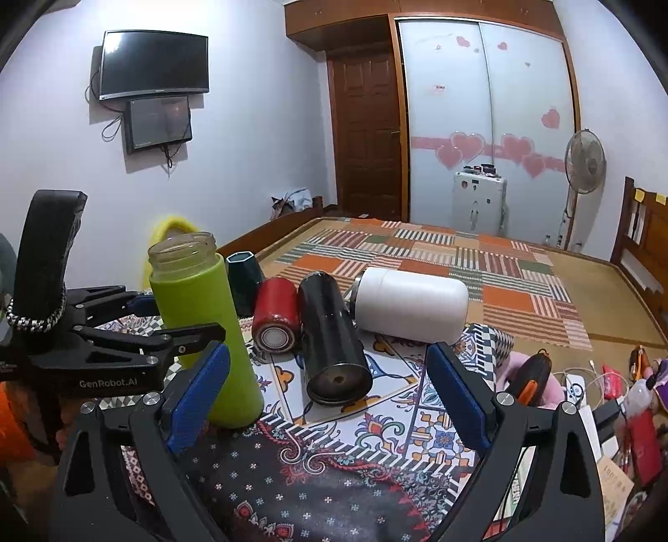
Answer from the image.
In the camera view, does sliding the red cup located at [276, 314] toward the white flask located at [411, 304] mean moving it left or right?
=> right
Cutting a strip off one side of this photo to lose the red cup located at [276, 314] but keep the white flask located at [411, 304], which side should I cut, right or left?
=> left
